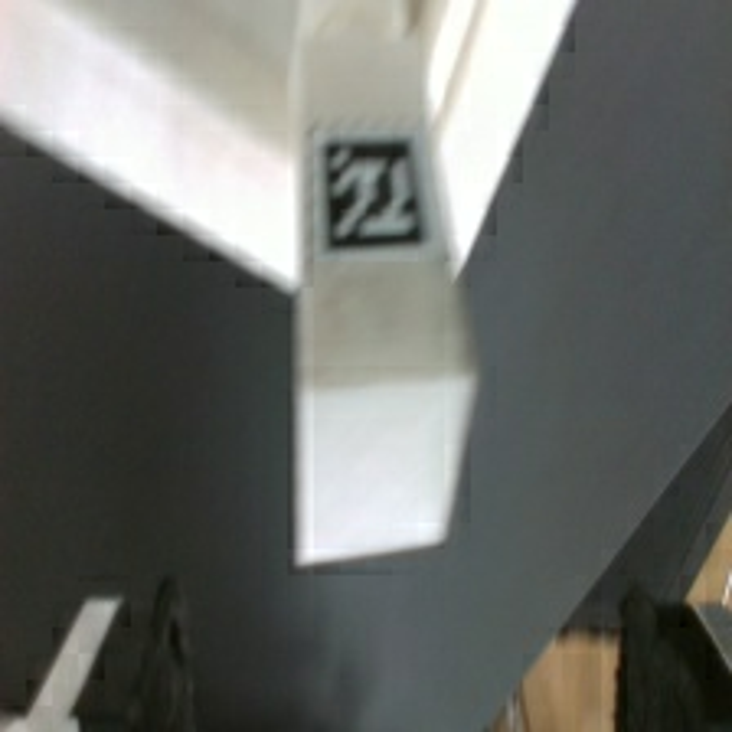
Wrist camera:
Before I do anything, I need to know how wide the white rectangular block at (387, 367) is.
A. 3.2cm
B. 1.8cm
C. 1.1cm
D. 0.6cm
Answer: A
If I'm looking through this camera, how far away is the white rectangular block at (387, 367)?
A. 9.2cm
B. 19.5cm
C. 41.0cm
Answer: A
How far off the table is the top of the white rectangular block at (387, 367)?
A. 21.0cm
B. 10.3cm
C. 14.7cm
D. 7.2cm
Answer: B
